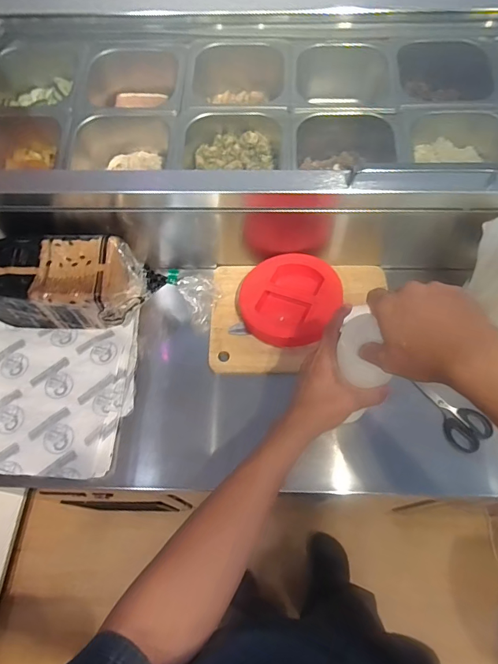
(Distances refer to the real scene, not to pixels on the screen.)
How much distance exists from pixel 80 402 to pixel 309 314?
0.372 m

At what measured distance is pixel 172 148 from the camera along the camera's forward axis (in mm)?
637

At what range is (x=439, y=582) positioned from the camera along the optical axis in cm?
124.1

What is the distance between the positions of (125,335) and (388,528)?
110.1 cm

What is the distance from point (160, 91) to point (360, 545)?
135.1 cm

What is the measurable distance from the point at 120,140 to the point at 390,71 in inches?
18.80

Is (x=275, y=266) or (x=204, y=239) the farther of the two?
(x=204, y=239)

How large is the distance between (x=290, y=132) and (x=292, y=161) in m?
0.051

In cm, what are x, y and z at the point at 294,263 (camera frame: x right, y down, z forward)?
(7.6, -11.5, 66.3)

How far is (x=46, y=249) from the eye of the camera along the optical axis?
1.965 feet

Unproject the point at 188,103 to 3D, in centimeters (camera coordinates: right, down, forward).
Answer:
(-10.1, -38.0, 66.5)

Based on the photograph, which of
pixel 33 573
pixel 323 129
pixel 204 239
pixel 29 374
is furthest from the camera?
pixel 33 573

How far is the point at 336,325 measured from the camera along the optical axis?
461mm

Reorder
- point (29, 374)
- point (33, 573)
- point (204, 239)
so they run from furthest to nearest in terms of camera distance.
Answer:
point (33, 573) → point (204, 239) → point (29, 374)

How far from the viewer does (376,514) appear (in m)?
1.287

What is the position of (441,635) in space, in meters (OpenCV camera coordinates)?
(0.579, 0.915, 1.200)

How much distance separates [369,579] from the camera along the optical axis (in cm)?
125.1

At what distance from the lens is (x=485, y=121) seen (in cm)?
65.3

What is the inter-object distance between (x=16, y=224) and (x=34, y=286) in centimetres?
14.5

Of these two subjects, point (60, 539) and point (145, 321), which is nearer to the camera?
point (145, 321)

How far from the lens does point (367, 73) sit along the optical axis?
0.701 m

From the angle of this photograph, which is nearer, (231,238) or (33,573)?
(231,238)

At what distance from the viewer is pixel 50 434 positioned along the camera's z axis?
57.7 centimetres
